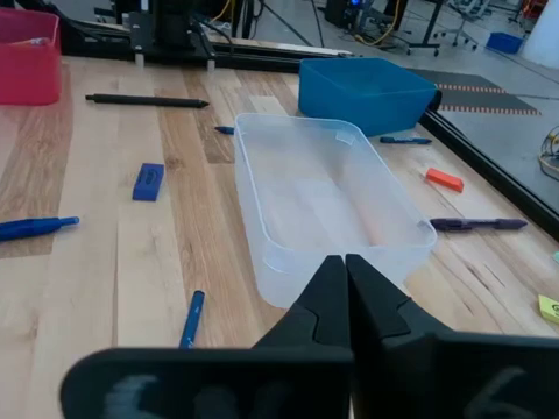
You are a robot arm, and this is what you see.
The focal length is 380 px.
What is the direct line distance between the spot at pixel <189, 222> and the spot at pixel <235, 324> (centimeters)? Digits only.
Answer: 10.7
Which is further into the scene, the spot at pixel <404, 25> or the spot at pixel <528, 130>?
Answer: spot at pixel <404, 25>
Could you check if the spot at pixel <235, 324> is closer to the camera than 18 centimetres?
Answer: No.
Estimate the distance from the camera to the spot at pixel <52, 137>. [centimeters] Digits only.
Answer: 39.0
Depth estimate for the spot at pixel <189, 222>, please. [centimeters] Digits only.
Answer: 32.8
